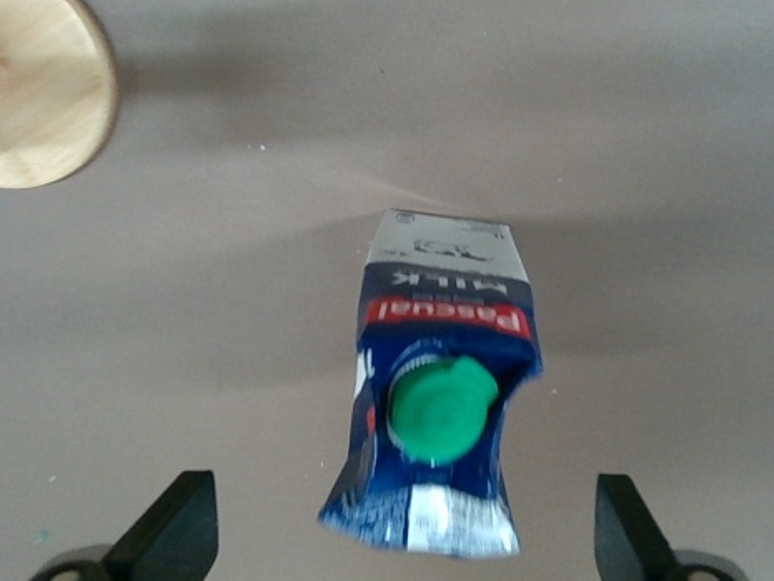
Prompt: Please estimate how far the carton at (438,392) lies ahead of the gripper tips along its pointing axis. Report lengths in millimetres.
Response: 41 mm.

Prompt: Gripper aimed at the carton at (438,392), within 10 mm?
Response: No.

